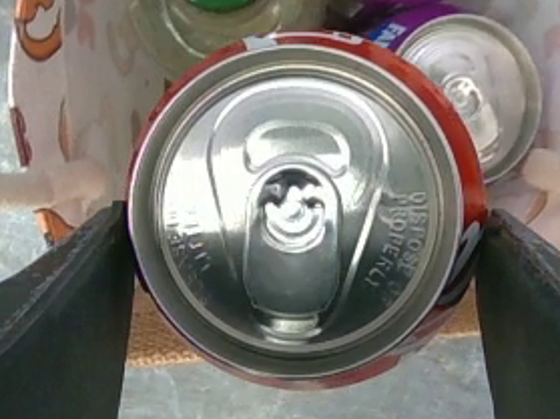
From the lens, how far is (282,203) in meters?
0.127

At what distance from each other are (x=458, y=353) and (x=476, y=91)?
0.164 metres

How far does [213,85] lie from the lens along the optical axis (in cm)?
12.9

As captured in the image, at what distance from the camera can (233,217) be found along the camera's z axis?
12.8 centimetres

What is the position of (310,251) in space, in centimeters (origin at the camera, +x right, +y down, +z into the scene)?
(0.5, 0.6, 12.6)

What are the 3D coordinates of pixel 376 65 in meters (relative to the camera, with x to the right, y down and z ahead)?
(0.016, -0.024, 0.127)

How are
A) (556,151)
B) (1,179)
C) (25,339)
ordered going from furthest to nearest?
(556,151), (1,179), (25,339)

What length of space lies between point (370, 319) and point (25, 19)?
127mm

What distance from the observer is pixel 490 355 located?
136 mm

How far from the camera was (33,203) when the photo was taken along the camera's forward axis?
0.635 ft

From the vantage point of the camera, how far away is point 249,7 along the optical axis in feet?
0.641

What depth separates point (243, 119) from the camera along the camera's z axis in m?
0.129

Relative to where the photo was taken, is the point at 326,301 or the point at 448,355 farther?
the point at 448,355

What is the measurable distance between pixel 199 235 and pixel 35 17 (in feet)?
0.349

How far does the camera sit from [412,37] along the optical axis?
244 mm

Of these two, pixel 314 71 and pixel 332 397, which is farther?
pixel 332 397

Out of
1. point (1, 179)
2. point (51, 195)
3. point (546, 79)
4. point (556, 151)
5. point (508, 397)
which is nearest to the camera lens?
point (508, 397)

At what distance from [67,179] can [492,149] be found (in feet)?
0.434

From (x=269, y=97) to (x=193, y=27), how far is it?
0.086m

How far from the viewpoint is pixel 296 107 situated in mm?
128

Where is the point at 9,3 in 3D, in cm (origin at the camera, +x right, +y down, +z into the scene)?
(-11.9, -9.1, 34.2)

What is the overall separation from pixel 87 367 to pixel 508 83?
0.181 metres

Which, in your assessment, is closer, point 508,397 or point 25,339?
point 25,339
